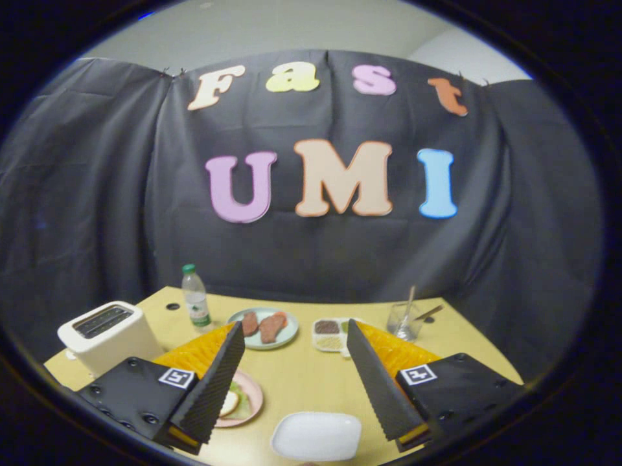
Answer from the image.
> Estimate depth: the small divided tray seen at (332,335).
49.6 centimeters
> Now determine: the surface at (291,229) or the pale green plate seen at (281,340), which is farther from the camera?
the surface at (291,229)
